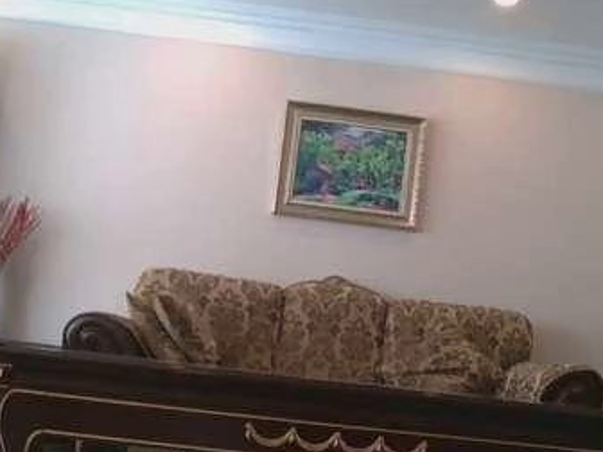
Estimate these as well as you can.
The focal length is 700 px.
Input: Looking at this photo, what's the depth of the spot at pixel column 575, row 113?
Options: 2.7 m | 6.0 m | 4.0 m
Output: 4.0 m
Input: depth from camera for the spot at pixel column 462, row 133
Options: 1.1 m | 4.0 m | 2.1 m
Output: 4.0 m
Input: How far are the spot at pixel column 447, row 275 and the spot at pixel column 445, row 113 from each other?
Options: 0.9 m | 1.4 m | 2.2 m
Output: 0.9 m
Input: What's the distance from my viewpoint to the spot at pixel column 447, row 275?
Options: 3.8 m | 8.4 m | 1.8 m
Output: 3.8 m
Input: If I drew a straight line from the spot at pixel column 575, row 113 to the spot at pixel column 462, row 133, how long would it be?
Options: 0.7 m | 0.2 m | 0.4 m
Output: 0.7 m
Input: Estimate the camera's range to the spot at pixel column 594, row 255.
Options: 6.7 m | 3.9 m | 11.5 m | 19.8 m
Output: 3.9 m
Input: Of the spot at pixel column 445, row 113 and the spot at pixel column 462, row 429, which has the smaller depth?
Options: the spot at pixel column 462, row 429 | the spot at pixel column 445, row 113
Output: the spot at pixel column 462, row 429
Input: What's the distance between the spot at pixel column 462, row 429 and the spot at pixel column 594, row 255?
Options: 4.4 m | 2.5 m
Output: 2.5 m
